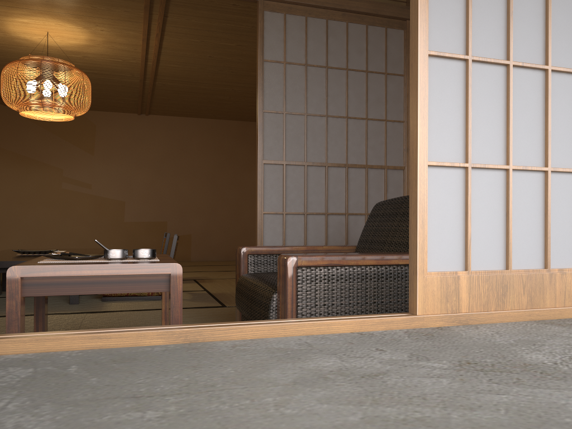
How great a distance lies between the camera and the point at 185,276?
6036 millimetres

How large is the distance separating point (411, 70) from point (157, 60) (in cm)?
491

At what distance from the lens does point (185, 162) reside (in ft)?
28.1

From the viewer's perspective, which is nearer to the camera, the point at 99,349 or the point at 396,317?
the point at 99,349

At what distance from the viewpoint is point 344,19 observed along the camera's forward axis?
3023mm

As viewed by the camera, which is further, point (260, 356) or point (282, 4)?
point (282, 4)

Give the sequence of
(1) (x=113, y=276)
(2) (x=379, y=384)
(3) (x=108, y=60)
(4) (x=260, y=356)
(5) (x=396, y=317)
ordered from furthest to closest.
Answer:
(3) (x=108, y=60), (1) (x=113, y=276), (5) (x=396, y=317), (4) (x=260, y=356), (2) (x=379, y=384)

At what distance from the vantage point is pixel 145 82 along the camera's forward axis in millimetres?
6519

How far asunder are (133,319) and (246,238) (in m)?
5.60

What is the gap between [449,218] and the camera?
340cm

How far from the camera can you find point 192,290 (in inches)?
187

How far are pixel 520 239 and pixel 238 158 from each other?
5979mm

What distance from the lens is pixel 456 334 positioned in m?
1.18

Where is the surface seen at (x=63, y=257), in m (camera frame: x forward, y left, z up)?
(1.77, 0.80, -0.12)

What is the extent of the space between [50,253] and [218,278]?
1928 mm

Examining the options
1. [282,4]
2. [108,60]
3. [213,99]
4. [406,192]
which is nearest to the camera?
[282,4]

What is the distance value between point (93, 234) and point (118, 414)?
26.3ft

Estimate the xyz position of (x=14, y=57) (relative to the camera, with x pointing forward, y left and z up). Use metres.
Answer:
(5.57, 3.05, 1.87)

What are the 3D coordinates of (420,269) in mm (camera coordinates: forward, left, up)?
(1261, -342, -115)

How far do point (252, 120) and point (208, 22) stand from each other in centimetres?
430

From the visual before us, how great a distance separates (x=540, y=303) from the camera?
54.1 inches

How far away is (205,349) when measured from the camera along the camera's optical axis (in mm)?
1017

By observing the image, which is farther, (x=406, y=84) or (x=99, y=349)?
(x=406, y=84)
